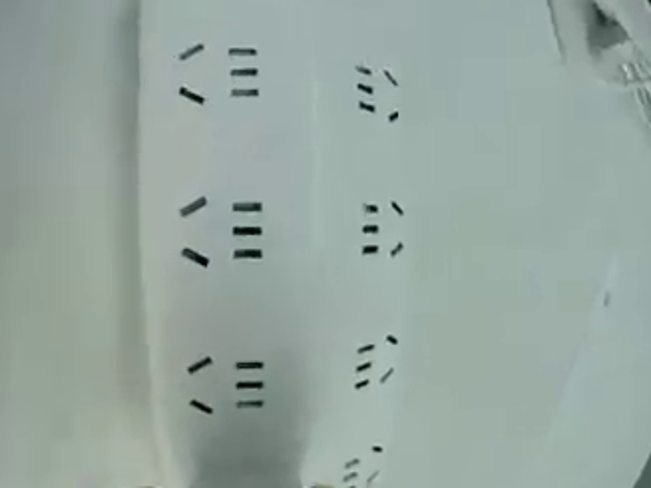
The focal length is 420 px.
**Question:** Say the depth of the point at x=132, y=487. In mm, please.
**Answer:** Approximately 132 millimetres.

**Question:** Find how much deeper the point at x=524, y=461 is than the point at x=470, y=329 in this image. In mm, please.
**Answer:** Approximately 61 millimetres.

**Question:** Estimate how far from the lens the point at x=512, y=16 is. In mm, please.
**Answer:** Around 211 millimetres.

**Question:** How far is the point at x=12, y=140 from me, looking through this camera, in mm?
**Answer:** Close to 104 millimetres.

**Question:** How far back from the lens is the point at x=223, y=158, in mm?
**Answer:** The camera is 108 millimetres from the point at x=223, y=158.

